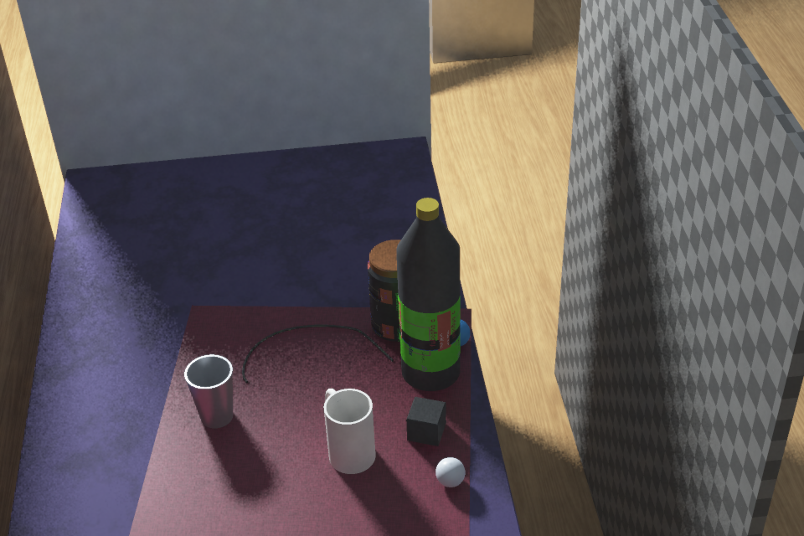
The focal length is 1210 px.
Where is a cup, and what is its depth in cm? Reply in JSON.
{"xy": [211, 389], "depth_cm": 166.5}
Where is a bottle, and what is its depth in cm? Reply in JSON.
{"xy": [429, 301], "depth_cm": 165.8}
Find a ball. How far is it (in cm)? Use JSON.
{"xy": [450, 472], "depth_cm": 160.9}
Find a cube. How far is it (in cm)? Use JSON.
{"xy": [426, 421], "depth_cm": 166.6}
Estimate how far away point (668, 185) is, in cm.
174.7
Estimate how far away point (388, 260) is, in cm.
178.0
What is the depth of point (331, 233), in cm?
206.5
